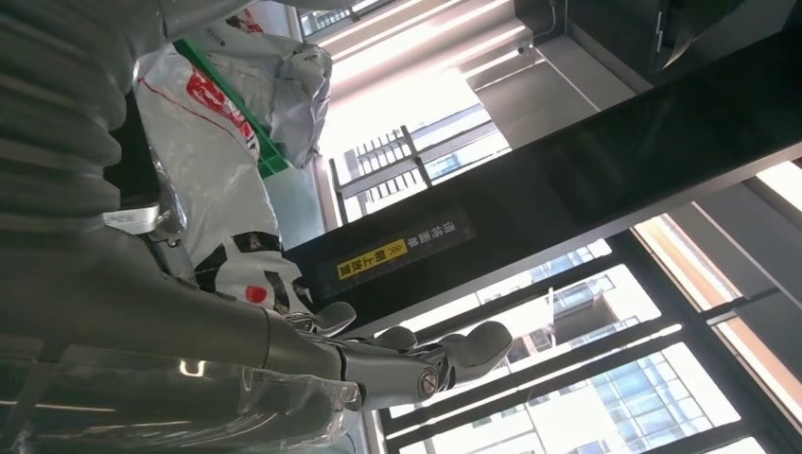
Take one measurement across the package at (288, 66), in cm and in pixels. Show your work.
Physical size ≈ 12.6 cm
Endpoints: (245, 103), (315, 45)
Size in the image = √((315 - 245)² + (103 - 45)²) = 91 px
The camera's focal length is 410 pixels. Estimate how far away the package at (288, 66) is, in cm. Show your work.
Distance from the camera = focal length × physical size / size in the image = 410 × 12.6 / 91 = 56.8 cm
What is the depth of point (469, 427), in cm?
290.0
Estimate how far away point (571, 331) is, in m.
2.952
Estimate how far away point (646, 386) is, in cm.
258.0
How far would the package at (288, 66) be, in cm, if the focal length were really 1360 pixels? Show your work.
Distance from the camera = focal length × physical size / size in the image = 1360 × 12.6 / 91 = 188.3 cm
